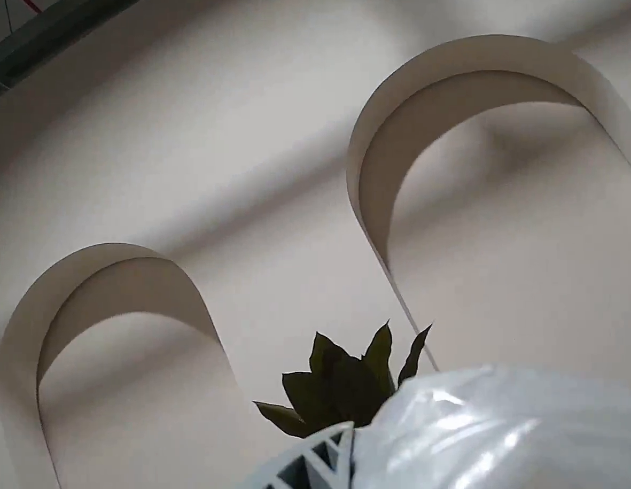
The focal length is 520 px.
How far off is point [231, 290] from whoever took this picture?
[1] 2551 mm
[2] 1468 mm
2
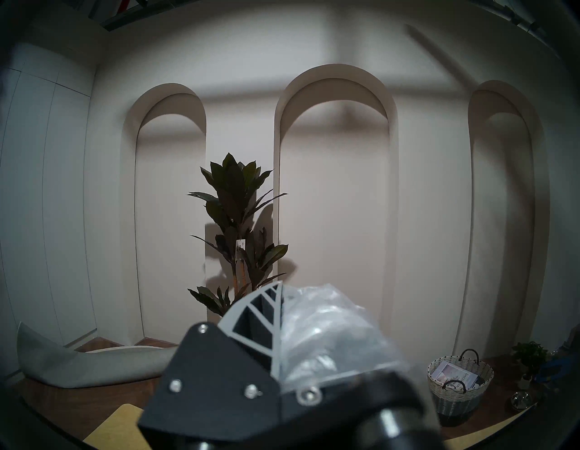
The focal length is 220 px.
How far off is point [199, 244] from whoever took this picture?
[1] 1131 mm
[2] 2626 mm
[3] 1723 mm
3
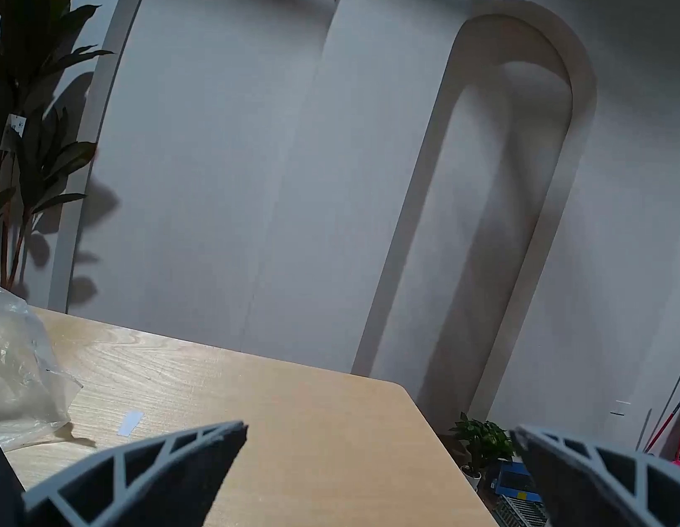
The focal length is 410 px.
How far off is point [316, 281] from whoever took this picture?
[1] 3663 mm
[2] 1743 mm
2
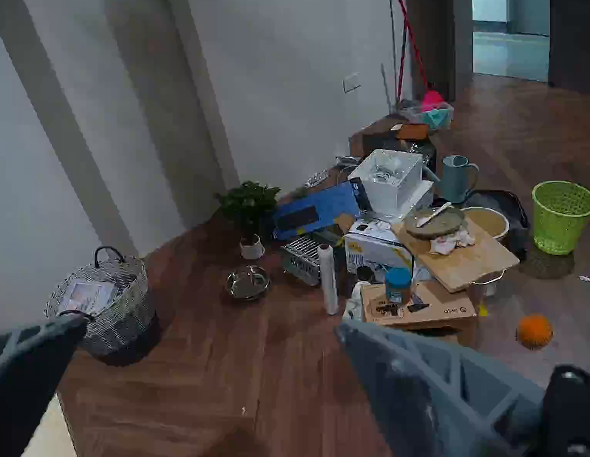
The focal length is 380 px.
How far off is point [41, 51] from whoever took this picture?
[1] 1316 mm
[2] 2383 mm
1
